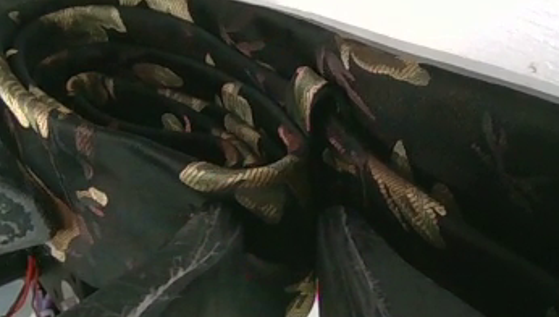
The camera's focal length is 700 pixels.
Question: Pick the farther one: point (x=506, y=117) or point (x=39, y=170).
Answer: point (x=39, y=170)

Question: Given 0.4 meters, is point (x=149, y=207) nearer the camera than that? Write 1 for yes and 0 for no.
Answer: 1

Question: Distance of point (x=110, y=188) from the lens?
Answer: roughly 0.157 meters

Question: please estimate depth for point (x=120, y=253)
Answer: roughly 0.166 meters

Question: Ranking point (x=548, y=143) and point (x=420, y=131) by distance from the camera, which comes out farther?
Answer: point (x=420, y=131)

